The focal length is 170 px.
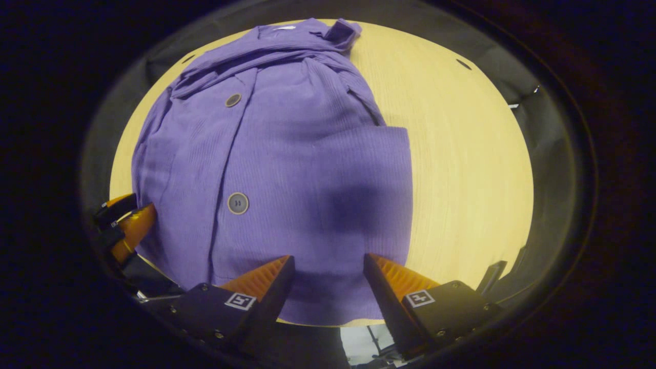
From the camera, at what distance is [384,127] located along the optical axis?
12.9cm

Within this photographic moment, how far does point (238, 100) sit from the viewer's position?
0.494 feet

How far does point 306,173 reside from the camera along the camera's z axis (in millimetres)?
141

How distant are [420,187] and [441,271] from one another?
11.4 cm

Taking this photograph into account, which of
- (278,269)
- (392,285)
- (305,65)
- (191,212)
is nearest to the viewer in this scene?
(392,285)

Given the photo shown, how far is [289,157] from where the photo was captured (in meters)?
0.142

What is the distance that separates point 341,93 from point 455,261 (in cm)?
24.8

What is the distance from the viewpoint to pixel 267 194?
5.45 inches

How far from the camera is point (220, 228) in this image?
0.135m

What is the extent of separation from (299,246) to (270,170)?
0.264 ft

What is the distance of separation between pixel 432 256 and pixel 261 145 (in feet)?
0.703

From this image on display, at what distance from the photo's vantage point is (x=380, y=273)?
104 mm

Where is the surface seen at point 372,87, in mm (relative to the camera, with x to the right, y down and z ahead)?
(53, -138, 158)

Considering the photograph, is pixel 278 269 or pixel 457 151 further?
pixel 457 151

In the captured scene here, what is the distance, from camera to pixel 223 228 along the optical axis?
13.5 centimetres

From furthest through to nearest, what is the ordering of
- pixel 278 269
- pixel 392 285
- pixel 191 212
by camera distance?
pixel 191 212, pixel 278 269, pixel 392 285

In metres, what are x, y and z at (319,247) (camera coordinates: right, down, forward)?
(-0.008, 0.058, 0.135)

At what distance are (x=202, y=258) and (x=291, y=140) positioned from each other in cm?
17.6

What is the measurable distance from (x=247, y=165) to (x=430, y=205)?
0.183 meters

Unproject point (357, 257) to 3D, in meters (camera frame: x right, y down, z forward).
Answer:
(0.025, 0.068, 0.132)

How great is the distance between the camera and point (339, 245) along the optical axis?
13.4 centimetres

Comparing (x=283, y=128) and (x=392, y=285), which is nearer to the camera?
(x=392, y=285)

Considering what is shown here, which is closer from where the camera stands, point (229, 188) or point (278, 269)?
point (278, 269)
